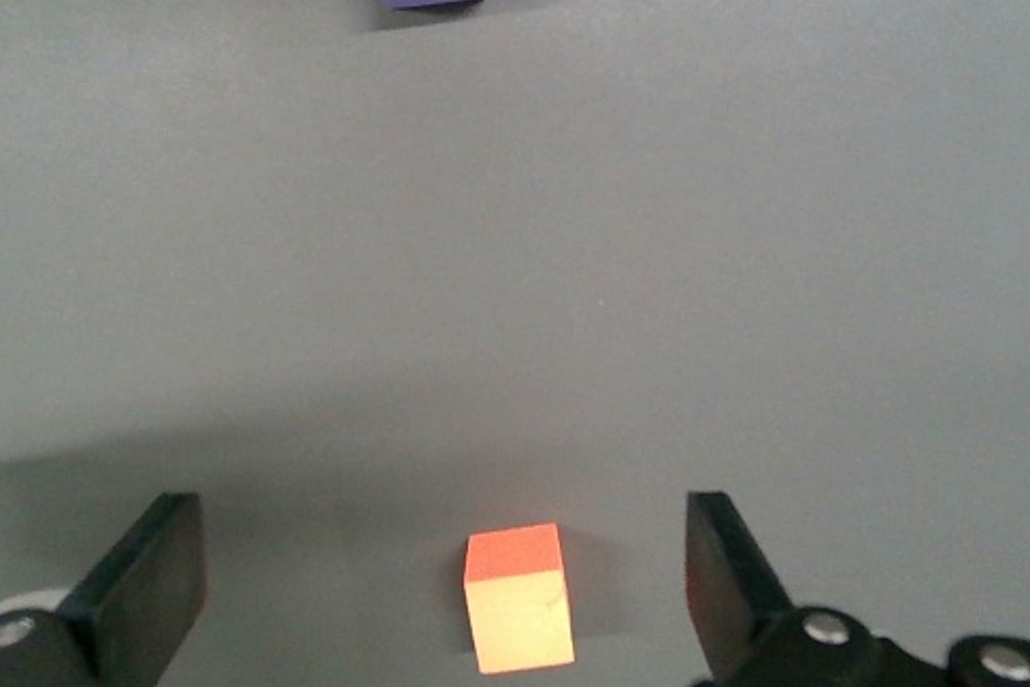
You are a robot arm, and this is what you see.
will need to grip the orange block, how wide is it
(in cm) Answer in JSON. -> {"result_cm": 6.3}
